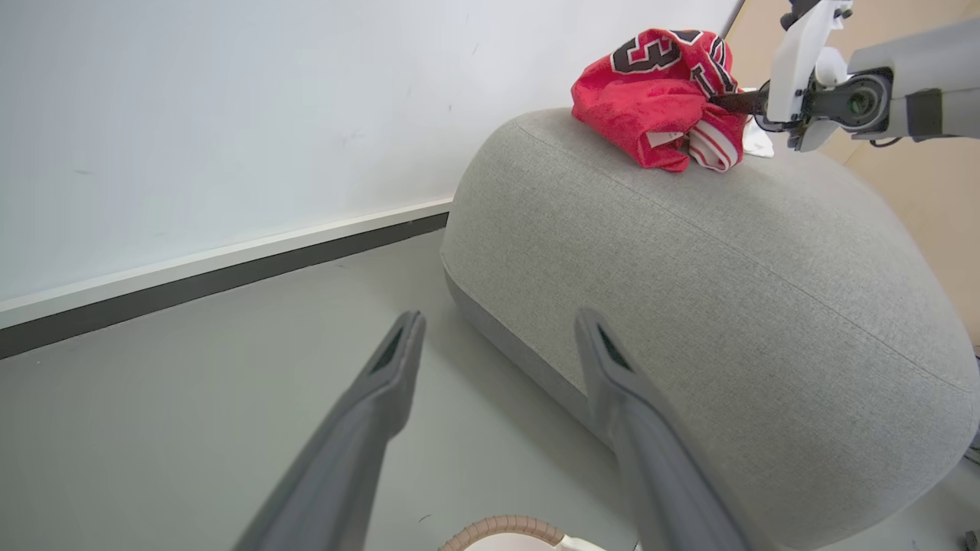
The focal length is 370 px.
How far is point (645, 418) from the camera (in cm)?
7.1
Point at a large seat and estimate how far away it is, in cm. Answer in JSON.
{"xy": [750, 270], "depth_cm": 31.6}
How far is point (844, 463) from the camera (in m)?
0.29
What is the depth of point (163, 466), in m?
0.35
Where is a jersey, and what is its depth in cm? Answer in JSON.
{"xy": [645, 89], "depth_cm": 35.6}
